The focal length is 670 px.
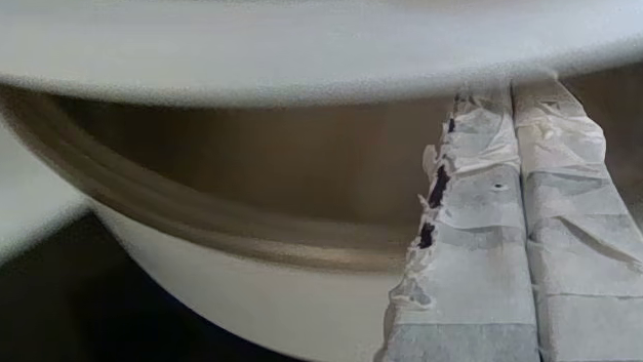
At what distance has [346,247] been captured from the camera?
0.163m

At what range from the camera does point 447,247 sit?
0.310 ft

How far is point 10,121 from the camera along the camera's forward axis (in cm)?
20.2

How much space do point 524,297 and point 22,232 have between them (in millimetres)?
181

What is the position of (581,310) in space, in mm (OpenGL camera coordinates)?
(33, -17, -83)

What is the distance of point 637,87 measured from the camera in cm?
27.9

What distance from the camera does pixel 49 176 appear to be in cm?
22.4

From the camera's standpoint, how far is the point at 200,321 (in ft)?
0.940

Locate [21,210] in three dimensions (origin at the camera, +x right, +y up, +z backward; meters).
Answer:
(-0.089, -0.008, -0.224)

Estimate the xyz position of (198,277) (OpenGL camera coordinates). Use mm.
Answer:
(-34, -27, -206)

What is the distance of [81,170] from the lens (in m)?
0.189

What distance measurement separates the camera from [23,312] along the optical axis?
1.004 ft

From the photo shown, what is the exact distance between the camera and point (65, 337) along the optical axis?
0.296m
